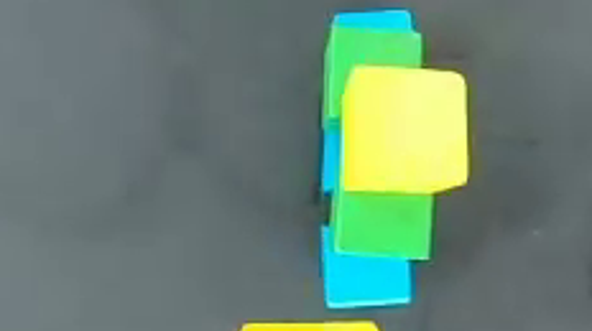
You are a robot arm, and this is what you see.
What gripper opening do I need for the placed yellow cube near (401,113)? Approx. 3.2 centimetres.
